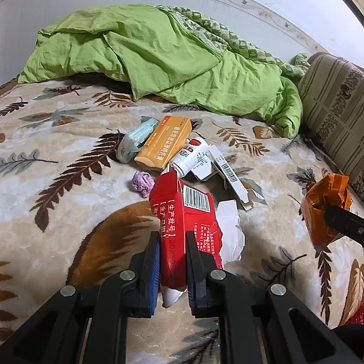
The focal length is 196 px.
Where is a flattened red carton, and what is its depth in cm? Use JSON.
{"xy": [182, 219], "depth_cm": 10.7}
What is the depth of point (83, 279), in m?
0.142
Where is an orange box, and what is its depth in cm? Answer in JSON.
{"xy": [166, 141], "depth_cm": 28.5}
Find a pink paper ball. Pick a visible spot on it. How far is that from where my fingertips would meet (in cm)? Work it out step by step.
Where the fingertips would meet: at (172, 237), depth ≈ 13.1 cm
Pink paper ball: at (143, 182), depth ≈ 23.8 cm
Ahead = object depth − fingertip depth = 23.8 − 13.1 = 10.7 cm
Right of the fingertips ≈ -3.5 cm
Down from the fingertips ≈ -3.9 cm
Total distance = √(ahead² + right² + down²) = √(10.7² + (-3.5)² + (-3.9)²) = 11.9 cm
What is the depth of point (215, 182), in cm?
30.5
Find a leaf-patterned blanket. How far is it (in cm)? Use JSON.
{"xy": [14, 197], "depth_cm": 17.9}
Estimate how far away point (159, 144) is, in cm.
28.4
